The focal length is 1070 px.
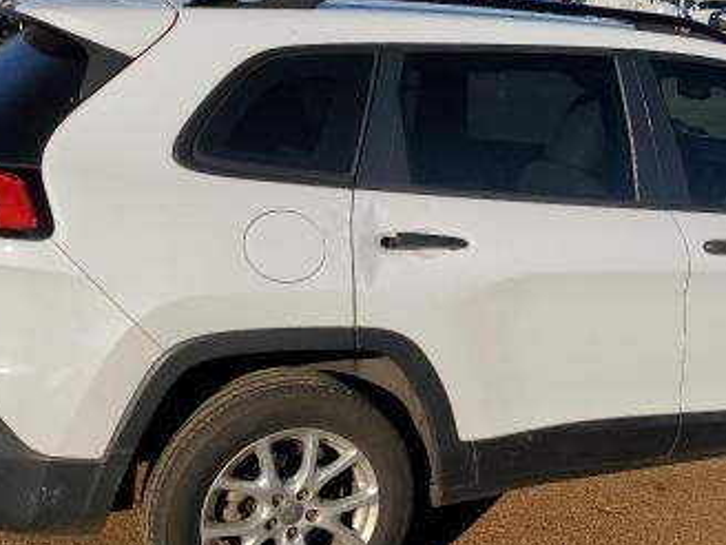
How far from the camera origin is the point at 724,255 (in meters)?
3.38

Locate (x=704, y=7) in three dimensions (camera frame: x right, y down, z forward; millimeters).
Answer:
(19666, -15272, 60396)

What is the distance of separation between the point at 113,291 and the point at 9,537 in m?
1.43

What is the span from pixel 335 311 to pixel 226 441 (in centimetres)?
48

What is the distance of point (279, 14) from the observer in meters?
3.18

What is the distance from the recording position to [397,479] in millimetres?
3228

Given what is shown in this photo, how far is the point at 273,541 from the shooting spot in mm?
3198

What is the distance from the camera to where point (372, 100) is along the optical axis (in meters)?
3.18

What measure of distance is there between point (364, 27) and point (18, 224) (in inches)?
43.9

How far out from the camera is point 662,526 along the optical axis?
3847mm

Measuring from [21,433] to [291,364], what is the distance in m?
0.75

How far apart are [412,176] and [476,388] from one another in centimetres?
67

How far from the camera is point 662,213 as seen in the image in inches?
133

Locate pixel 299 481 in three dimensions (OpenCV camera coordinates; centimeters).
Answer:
(-18, 62, 316)

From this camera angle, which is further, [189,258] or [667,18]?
[667,18]

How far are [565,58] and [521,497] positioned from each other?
5.64ft

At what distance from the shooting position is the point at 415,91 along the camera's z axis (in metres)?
3.24

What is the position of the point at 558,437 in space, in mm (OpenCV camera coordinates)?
(630, 531, 3374)

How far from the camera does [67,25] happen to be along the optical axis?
314 centimetres

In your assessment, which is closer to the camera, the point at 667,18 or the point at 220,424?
the point at 220,424

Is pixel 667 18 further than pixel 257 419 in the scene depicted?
Yes
